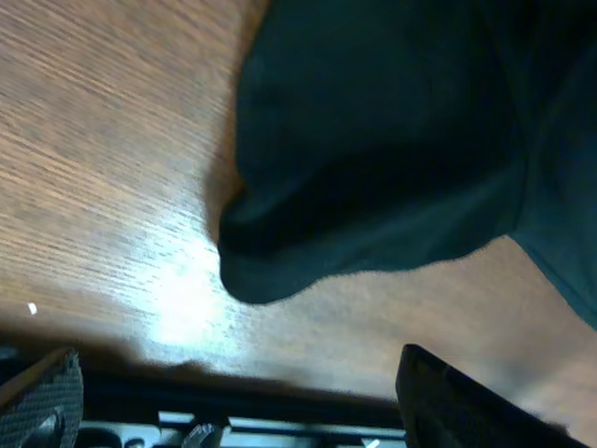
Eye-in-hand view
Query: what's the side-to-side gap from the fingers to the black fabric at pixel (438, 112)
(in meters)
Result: Around 0.076 meters to the right.
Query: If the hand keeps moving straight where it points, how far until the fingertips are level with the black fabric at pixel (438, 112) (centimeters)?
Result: The black fabric at pixel (438, 112) is 8.6 centimeters ahead.
